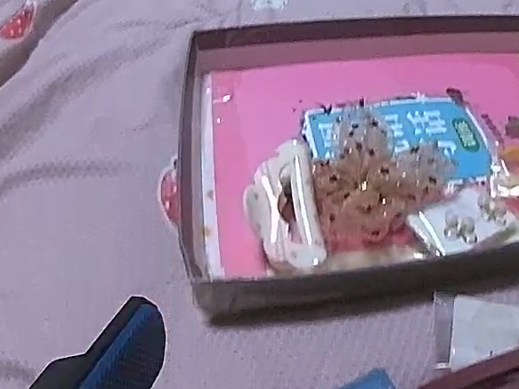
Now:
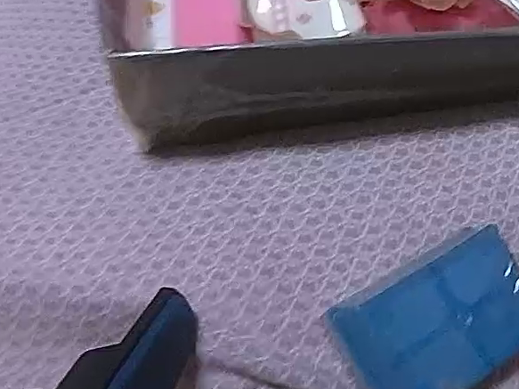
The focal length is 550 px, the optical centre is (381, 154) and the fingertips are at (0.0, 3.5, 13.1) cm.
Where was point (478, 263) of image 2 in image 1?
[372, 387]
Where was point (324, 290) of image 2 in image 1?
out of view
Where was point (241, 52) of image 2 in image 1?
[259, 281]
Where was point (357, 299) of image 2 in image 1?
out of view
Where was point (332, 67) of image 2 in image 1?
[310, 284]
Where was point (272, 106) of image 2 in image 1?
[279, 302]
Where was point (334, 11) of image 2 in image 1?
[310, 250]
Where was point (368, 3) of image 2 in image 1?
[331, 242]
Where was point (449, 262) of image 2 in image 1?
[358, 387]
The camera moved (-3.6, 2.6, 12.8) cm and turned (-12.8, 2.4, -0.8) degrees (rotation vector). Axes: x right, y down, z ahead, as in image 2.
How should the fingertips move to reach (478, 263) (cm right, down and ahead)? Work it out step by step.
Match in image 1: (372, 387)
Lens distortion: significant, but it mostly cancels in the depth
Corrected for the turn = (372, 387) rotated by (12.8, -2.4, 0.8) degrees = (348, 253)
Parallax in x = 348 - 478 = -130 px
Pixels from centre = 348 - 381 = -33 px
Depth = (focal length × move right - pixels from centre × move ahead) / parallax = (550 × (-3.6) - (-33) × 12.8) / (-130) = (-1980 - (-422.4)) / (-130) = -1557.6 / (-130) = 12.0 cm
Right of the camera = (x - centre x) × depth / focal length = (478 - 381) × 12.0 / 550 = 2.1 cm
Down from the camera = (y - centre y) × depth / focal length = (263 - 154) × 12.0 / 550 = 2.4 cm
Offset = (right, down, depth) - fingertips = (2.1, 2.4, 12.0) - (0.0, 3.5, 13.1) = (2.1, -1.1, -1.1) cm
Between the fingers? maybe
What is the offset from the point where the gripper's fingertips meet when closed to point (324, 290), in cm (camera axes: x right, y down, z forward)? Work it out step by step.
Match in image 1: out of view, so can't triangulate
Estimated depth ≈ 13.1 cm
Right of the camera = (x - centre x) × depth / focal length = (324 - 381) × 13.1 / 550 = -1.4 cm
Down from the camera = (y - centre y) × depth / focal length = (290 - 154) × 13.1 / 550 = 3.2 cm
Offset = (right, down, depth) - fingertips = (-1.4, 3.2, 13.1) - (0.0, 3.5, 13.1) = (-1.4, -0.3, 0.0) cm
Between the fingers? yes
